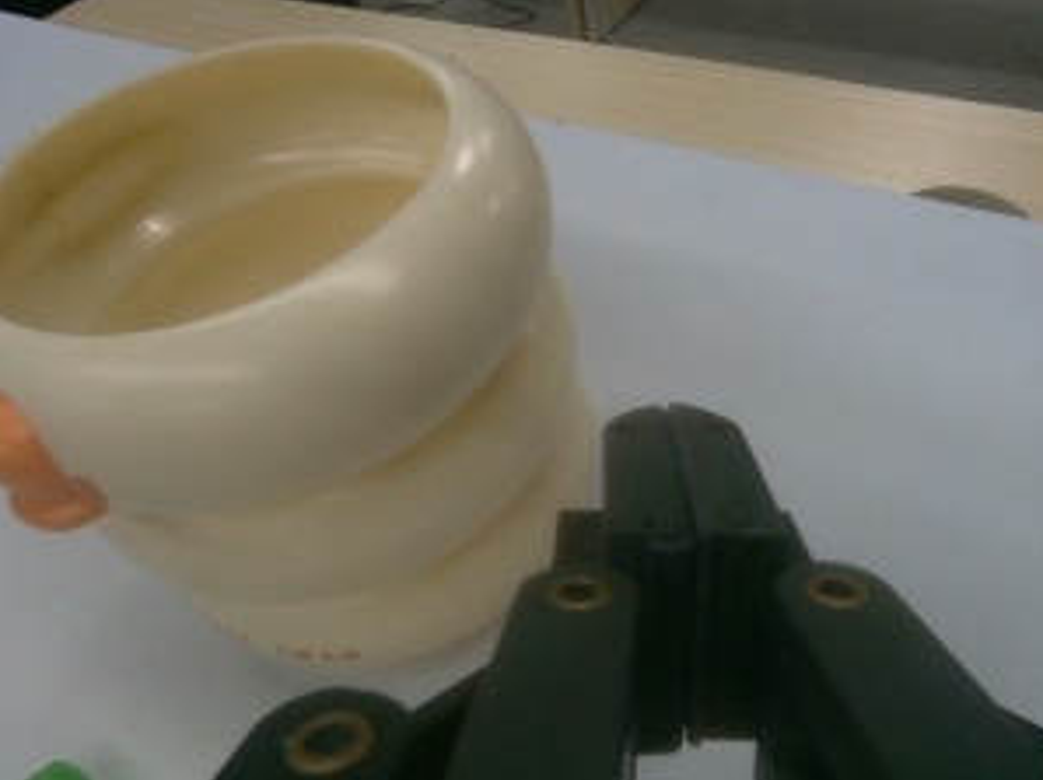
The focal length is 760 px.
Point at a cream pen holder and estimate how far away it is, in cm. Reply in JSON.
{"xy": [250, 323], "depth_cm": 8.9}
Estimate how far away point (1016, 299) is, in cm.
22.4
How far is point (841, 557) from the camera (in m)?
0.179
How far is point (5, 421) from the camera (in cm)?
10.4
